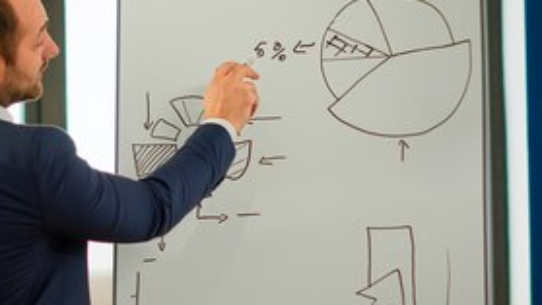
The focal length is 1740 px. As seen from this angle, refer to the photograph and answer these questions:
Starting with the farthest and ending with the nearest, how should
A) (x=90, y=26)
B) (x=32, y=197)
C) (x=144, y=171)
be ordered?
(x=90, y=26)
(x=144, y=171)
(x=32, y=197)

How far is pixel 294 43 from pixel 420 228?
0.48 meters

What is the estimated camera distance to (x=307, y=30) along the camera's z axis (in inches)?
148

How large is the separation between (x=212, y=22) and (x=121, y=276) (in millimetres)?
587

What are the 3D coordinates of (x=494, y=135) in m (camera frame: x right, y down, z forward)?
(0.76, -0.06, 6.03)

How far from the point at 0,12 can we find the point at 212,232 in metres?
0.71

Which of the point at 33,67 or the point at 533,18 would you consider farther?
the point at 533,18

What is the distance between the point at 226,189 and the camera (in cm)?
367

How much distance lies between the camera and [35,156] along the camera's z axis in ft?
10.3

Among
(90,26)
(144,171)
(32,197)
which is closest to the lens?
(32,197)

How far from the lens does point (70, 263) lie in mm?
3217

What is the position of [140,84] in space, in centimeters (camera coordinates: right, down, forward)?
(-28, -15, 373)

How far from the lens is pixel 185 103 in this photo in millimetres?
3712

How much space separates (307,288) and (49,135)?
0.76 metres

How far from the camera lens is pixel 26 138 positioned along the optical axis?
314 centimetres

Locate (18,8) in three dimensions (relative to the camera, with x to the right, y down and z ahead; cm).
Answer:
(-47, -27, 325)

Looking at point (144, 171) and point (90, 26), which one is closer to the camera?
point (144, 171)

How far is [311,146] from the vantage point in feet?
12.1

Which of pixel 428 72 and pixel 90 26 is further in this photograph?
pixel 90 26

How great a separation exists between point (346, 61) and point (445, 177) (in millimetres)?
332

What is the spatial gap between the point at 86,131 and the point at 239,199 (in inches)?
77.5

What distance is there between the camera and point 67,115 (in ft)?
18.2

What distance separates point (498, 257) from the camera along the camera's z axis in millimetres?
6045
